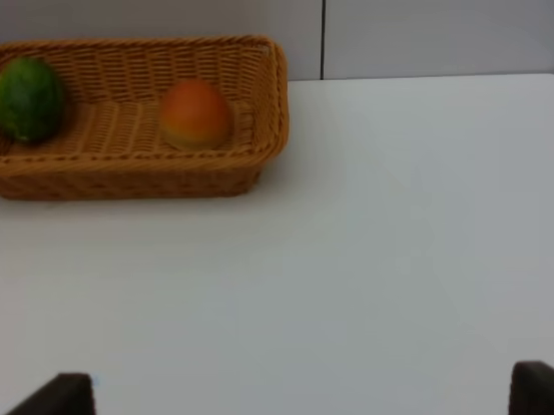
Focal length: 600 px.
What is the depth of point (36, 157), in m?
0.487
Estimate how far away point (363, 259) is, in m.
0.487
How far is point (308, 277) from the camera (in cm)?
47.6
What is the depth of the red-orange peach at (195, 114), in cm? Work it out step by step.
Actual size ≈ 6.6 cm
Endpoints: (159, 114), (231, 114)
Size in pixels = 231 - 159 = 72 px
Distance from the camera = focal length × actual size / size in pixels = 600 × 6.6 / 72 = 55.0 cm
